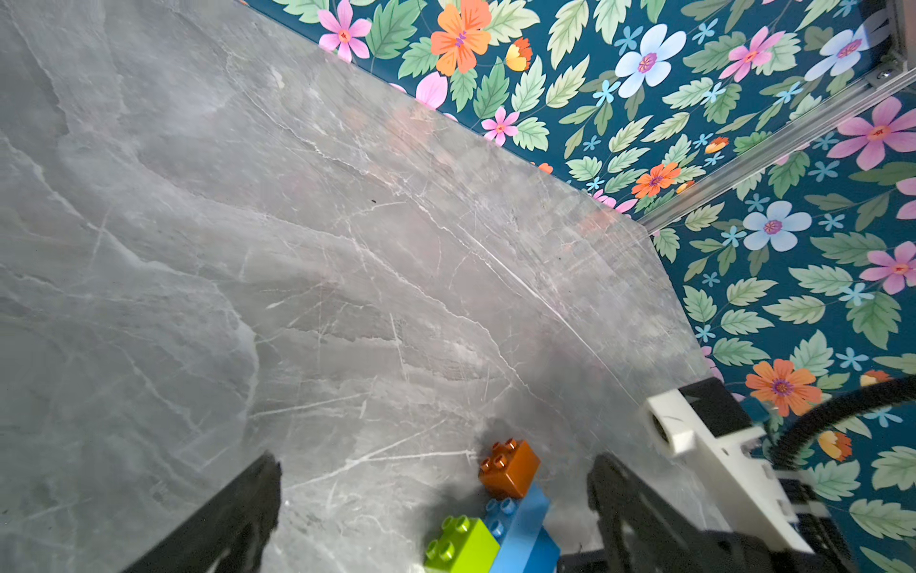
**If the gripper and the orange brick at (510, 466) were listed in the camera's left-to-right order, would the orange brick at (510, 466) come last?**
yes

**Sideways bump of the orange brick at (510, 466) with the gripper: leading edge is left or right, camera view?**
right

